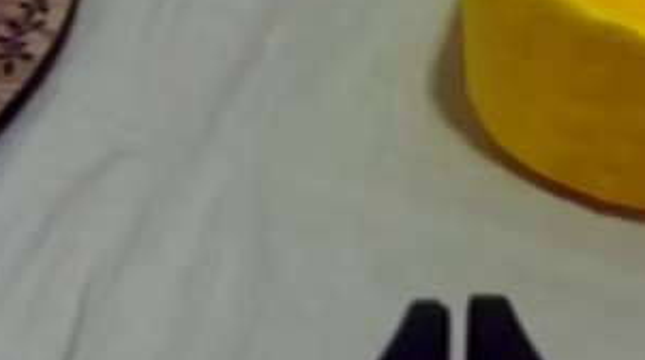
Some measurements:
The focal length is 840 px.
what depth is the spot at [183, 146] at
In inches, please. Roughly 14.2 inches.
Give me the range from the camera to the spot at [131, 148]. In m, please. Roughly 0.357 meters.
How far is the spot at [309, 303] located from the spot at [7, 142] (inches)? Roughly 6.0 inches.
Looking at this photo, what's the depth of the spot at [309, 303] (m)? Roughly 0.318 meters.
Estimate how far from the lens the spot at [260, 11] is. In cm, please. Roughly 41.9 centimeters.
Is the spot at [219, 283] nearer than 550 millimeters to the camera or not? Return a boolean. True
